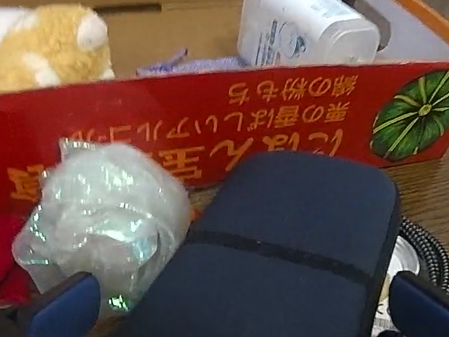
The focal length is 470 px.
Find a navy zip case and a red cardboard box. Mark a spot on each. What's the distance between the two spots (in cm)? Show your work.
Navy zip case: pixel (267, 281), depth ≈ 13.7 cm
Red cardboard box: pixel (311, 118), depth ≈ 21.0 cm
Gap in the image plane ≈ 6.0 cm
Depth gap = 21.0 - 13.7 = 7.3 cm
Straight-line distance = √(gap in the image plane² + depth gap²) = √(6.0² + 7.3²) = 9.4 cm
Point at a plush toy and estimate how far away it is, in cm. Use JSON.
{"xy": [34, 48], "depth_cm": 21.0}
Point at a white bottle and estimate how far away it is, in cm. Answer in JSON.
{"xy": [305, 29], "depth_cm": 24.6}
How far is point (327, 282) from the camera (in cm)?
13.8
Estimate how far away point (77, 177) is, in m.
0.148
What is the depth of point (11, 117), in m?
0.158
